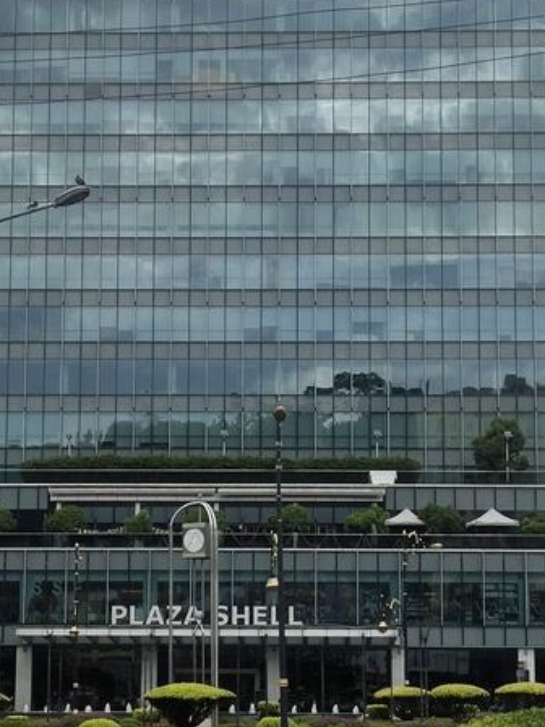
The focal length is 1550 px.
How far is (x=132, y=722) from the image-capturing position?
51885mm

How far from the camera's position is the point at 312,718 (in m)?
60.0

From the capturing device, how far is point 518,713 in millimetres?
17695

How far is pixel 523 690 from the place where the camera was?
63.1 meters

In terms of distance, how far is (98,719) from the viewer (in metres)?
49.0
